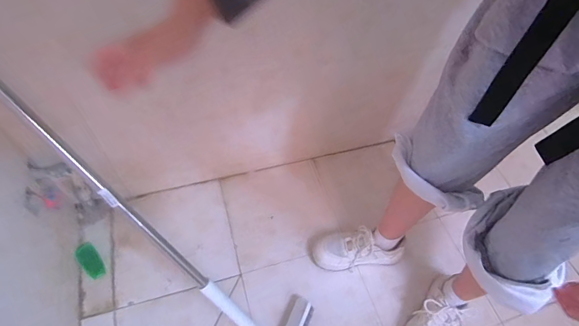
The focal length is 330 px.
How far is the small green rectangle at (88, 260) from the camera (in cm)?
82.7
